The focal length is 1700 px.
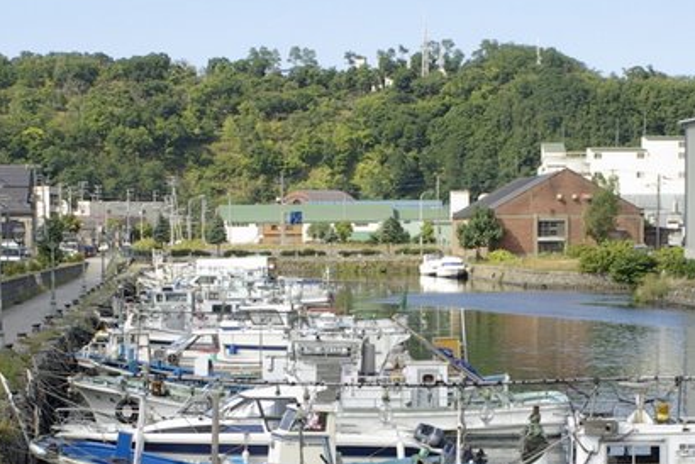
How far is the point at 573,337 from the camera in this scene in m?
77.0

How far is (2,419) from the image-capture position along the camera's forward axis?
29.3 metres

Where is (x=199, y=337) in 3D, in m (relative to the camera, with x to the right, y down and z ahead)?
(-4.29, 3.07, 49.19)

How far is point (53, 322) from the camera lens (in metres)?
57.9

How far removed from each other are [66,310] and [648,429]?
149 ft

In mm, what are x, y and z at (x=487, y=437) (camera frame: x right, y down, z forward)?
(2391, 3518, 28972)

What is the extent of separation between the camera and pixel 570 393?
29352 millimetres

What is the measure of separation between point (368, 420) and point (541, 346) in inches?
1641

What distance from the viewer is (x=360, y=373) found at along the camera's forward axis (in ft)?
122

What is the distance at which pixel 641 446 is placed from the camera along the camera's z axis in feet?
79.0

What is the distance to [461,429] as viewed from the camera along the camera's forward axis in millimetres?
25919

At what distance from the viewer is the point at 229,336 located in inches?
1953

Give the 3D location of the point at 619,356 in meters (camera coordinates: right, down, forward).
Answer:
(10.66, 4.89, 66.71)

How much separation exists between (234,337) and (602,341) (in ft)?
96.8

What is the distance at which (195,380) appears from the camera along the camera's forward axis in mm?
41195
